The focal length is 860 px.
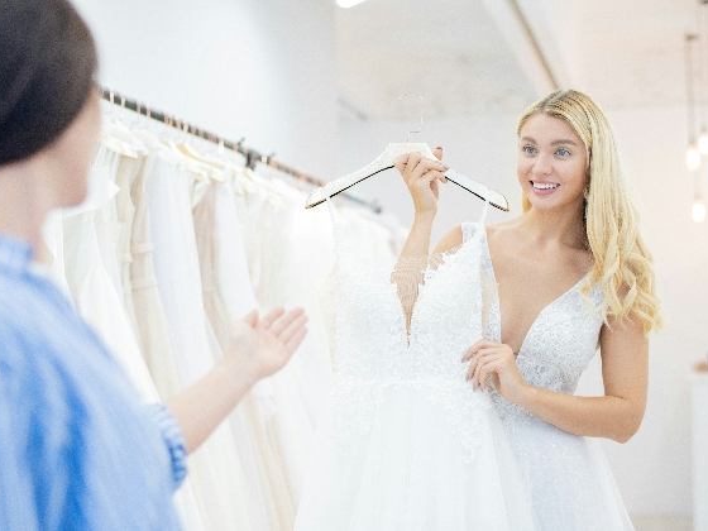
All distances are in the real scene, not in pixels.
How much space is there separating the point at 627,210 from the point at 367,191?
4034 millimetres

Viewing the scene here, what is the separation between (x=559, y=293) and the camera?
6.39 feet

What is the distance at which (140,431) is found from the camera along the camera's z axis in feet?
2.49

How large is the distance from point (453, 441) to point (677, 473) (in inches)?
238

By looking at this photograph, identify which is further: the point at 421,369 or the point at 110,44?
the point at 110,44

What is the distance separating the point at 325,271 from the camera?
123 inches

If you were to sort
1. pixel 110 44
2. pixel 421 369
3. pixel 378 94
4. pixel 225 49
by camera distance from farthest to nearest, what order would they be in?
1. pixel 378 94
2. pixel 225 49
3. pixel 110 44
4. pixel 421 369

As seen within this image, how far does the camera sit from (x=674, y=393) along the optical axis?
720cm

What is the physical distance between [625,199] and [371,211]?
112 inches

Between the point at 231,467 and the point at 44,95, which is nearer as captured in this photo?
the point at 44,95

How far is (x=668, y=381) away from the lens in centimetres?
723

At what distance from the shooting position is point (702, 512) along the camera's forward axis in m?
5.67

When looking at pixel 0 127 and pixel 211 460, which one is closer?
pixel 0 127

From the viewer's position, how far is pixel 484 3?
3.82 metres

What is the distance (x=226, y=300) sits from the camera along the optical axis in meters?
2.53

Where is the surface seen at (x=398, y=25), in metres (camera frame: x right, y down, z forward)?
(0.24, -1.27, 4.56)

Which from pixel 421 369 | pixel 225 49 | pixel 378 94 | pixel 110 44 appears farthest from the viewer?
pixel 378 94

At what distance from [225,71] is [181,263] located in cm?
144

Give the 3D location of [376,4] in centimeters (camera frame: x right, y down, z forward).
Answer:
(11, -131, 433)

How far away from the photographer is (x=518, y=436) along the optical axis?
1888mm

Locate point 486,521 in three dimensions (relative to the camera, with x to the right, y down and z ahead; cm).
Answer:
(26, 50, 167)

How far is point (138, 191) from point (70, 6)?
1.46 m

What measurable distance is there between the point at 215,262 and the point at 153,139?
436mm
